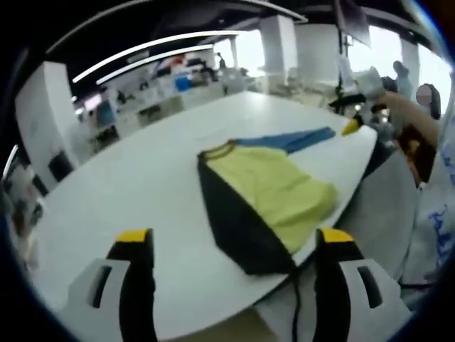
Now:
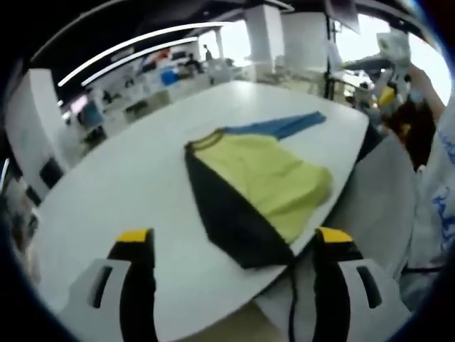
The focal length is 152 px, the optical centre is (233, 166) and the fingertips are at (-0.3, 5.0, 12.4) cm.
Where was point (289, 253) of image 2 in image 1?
[291, 263]
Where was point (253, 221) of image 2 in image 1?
[259, 232]
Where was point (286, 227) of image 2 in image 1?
[290, 239]
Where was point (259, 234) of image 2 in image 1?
[264, 243]
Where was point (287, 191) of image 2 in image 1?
[293, 204]
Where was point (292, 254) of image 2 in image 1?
[294, 264]
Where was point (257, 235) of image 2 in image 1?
[263, 245]
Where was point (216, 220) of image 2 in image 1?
[224, 227]
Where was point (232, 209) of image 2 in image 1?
[240, 218]
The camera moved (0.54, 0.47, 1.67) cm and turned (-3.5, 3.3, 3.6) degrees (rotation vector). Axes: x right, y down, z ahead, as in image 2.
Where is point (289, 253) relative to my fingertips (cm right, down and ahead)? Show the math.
In image 1: (291, 263)
Lens distortion: too large to triangulate
Estimated depth ≈ 21.7 cm
Right of the camera ≈ 9.6 cm
Down from the camera ≈ 15.0 cm
Offset = (right, down, depth) - fingertips = (9.6, 15.0, 21.7) - (-0.3, 5.0, 12.4) = (9.9, 10.0, 9.3) cm
Between the fingers? no
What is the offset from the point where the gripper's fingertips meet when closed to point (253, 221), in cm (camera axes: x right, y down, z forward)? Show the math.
In image 1: (259, 232)
Lens distortion: small
With the camera's turn undone = (259, 232) rotated by (3.5, -3.3, -3.6) degrees = (253, 219)
Disparity in y = 219 - 221 = -2 px, too small to triangulate
Estimated depth ≈ 25.4 cm
Right of the camera ≈ 3.5 cm
Down from the camera ≈ 9.7 cm
Offset = (right, down, depth) - fingertips = (3.5, 9.7, 25.4) - (-0.3, 5.0, 12.4) = (3.8, 4.7, 13.0) cm
Between the fingers? no
